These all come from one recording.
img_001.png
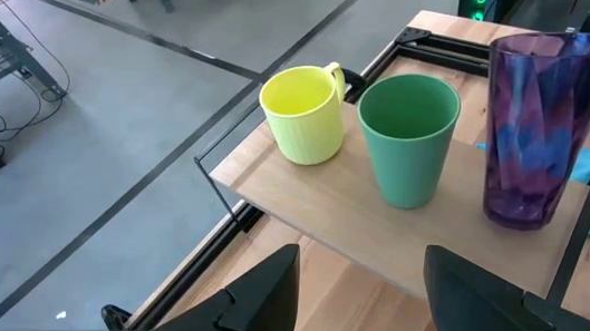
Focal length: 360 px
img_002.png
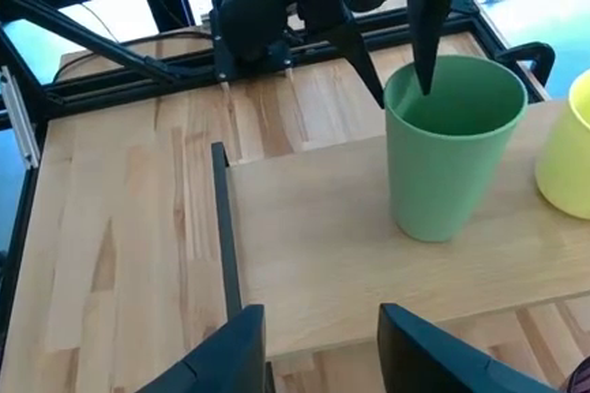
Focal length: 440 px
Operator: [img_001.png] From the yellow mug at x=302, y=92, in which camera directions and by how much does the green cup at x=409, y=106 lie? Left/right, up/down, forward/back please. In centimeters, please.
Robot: 11.0cm to the right / 3.8cm down / 8.6cm back
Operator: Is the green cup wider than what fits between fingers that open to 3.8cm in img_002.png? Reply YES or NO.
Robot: YES
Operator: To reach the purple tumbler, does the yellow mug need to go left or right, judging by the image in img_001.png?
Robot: right
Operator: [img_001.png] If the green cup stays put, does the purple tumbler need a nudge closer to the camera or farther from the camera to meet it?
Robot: farther
